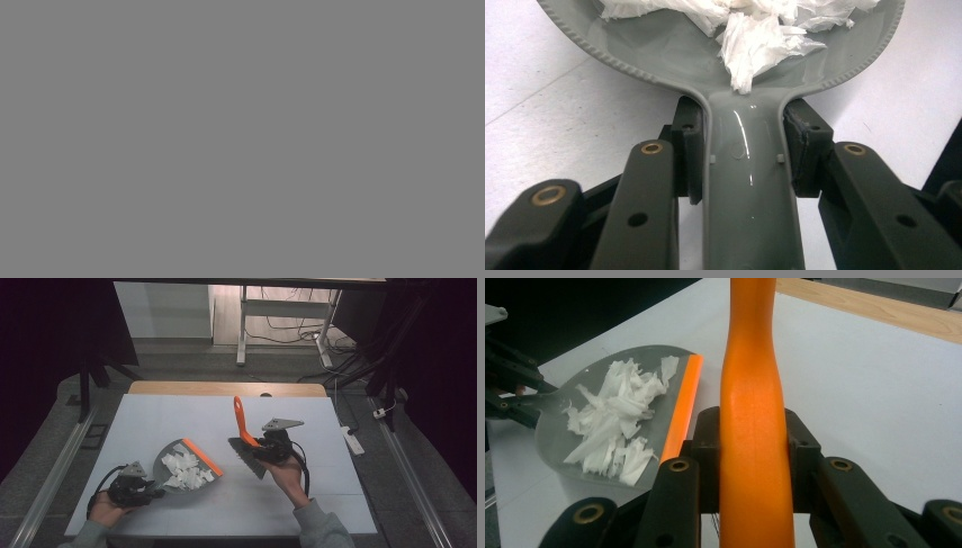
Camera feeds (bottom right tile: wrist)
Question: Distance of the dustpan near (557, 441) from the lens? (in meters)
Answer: 0.244 meters

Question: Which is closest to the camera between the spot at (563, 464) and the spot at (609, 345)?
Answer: the spot at (563, 464)

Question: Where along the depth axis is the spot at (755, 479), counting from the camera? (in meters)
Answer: 0.076 meters

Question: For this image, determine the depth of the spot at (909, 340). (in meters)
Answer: 0.299 meters

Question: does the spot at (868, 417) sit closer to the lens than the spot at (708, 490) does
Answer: no

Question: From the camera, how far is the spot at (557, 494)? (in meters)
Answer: 0.253 meters

